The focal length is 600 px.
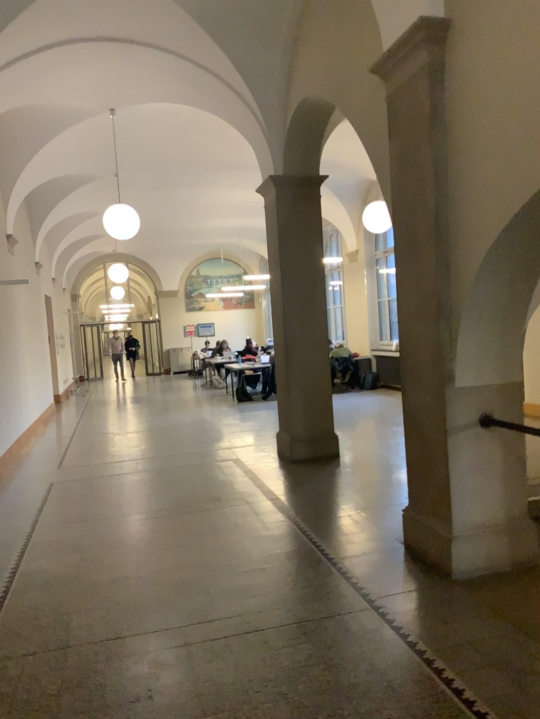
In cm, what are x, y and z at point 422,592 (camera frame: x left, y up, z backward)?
(-88, -138, -342)

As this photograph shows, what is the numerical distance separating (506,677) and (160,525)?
9.65 feet

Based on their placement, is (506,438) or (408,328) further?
(408,328)

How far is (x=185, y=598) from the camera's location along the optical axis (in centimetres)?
351

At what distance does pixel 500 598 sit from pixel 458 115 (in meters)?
2.72

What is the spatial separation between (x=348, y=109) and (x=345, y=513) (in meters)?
3.24

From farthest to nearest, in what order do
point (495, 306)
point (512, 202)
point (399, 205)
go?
point (399, 205) > point (495, 306) > point (512, 202)

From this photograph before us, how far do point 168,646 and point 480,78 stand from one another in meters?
3.35

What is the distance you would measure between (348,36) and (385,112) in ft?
3.21

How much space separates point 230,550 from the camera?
423 centimetres

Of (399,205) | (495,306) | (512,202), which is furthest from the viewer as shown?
(399,205)

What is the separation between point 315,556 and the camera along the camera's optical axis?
4039 millimetres

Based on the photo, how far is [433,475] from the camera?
12.3ft

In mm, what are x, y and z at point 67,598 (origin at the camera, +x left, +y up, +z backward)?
(1214, -1489, -3600)

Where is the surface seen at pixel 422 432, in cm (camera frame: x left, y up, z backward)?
(-101, -53, -392)

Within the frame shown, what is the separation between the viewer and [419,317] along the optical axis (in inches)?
152

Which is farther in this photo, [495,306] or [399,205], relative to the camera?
[399,205]

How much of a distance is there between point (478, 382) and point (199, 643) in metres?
2.16

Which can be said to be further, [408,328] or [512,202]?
[408,328]

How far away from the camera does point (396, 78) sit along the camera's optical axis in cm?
372

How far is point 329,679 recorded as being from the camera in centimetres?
266

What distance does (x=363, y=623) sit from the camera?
3.11 meters

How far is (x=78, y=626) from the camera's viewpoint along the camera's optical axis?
325 cm
